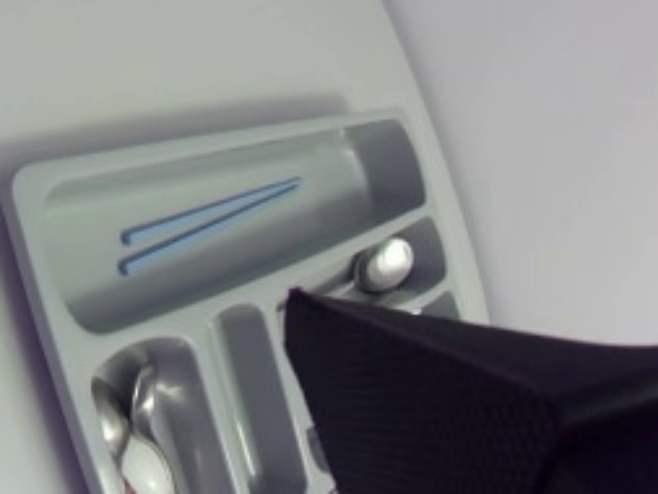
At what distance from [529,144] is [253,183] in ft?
1.335

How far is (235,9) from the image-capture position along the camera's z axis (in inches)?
17.16

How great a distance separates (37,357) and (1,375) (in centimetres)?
2.1

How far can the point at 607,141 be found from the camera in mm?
624

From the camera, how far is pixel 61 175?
241mm

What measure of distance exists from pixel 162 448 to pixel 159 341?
0.065 meters

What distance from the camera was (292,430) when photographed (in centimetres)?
32.5

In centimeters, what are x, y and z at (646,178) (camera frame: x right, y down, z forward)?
(37.4, -5.9, 61.2)

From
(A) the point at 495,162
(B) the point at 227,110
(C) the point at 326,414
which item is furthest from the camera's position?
(A) the point at 495,162

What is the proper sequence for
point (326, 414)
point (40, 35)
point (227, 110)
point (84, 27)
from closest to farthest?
point (326, 414), point (40, 35), point (84, 27), point (227, 110)

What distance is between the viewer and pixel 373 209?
0.513m

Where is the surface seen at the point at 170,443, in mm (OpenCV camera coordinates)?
(-78, 107, 297)

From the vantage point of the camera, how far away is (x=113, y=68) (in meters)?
0.320

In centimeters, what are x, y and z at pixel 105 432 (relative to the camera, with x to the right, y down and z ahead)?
(-10.3, 9.4, 26.6)

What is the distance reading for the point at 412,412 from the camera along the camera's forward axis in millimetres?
76

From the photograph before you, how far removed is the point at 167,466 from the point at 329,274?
202 mm

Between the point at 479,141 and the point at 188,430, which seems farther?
the point at 479,141

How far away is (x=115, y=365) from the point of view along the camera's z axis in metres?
0.278

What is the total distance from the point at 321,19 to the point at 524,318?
0.448m

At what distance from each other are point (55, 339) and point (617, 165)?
0.615m

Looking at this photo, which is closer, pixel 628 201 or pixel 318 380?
pixel 318 380

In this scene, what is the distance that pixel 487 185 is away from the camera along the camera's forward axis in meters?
0.714
